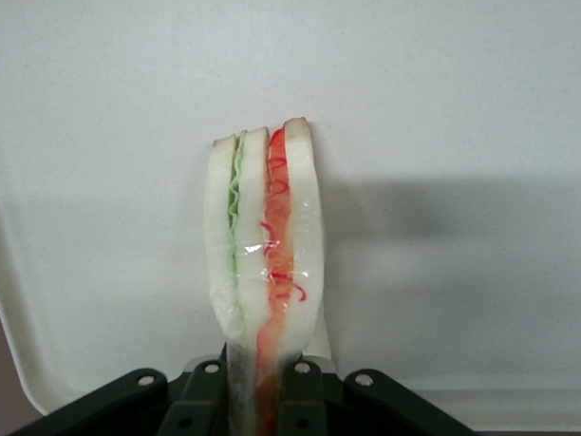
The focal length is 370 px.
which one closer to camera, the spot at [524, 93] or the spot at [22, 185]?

spot at [524, 93]

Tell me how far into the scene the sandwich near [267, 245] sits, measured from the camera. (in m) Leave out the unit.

0.147

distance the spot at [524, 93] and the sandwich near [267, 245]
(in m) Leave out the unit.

0.140

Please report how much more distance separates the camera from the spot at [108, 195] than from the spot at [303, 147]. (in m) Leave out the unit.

0.034

